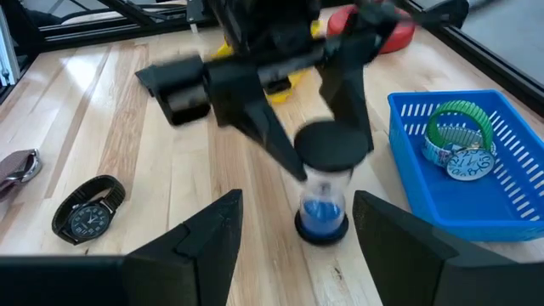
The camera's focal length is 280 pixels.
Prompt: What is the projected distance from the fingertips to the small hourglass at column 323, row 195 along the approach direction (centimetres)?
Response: about 7 centimetres

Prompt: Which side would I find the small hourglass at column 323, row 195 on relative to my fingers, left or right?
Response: right

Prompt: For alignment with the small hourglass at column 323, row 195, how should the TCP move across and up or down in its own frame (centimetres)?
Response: 2 centimetres to the right, 4 centimetres down

